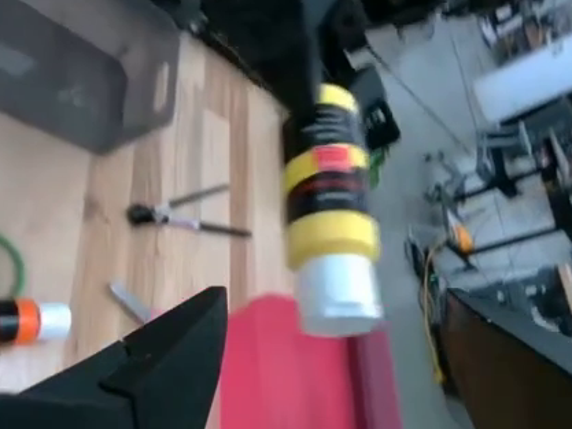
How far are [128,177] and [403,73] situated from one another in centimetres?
397.4

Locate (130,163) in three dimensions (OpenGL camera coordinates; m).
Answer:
(-0.157, 0.051, -0.456)

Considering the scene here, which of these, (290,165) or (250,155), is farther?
(250,155)

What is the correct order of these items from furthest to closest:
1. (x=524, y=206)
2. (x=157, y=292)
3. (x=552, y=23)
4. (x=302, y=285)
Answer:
(x=552, y=23) → (x=524, y=206) → (x=157, y=292) → (x=302, y=285)

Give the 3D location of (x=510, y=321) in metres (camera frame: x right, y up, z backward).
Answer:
(0.043, -0.021, -0.084)

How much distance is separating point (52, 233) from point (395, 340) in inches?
100.43

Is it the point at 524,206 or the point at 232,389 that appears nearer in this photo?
the point at 232,389

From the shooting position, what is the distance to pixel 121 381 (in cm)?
6.1

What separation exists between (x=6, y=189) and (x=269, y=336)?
0.310 meters

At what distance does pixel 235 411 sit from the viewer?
417 mm

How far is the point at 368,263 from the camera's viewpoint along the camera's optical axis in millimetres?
150

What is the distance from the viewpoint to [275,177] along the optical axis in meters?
0.642

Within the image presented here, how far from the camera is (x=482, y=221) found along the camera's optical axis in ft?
12.379

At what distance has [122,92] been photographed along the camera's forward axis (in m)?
0.475

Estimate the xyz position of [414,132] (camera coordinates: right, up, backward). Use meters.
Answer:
(1.162, 0.738, -4.018)

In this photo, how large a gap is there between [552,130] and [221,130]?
3.700 meters

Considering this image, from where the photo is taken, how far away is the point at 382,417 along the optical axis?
57.9 centimetres

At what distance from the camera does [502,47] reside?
478.6 centimetres

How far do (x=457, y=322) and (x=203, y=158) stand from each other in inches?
18.66

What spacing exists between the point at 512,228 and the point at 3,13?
3.837 meters

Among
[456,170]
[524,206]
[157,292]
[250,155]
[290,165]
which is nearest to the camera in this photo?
[290,165]

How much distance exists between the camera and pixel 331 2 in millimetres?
224

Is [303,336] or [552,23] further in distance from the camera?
[552,23]
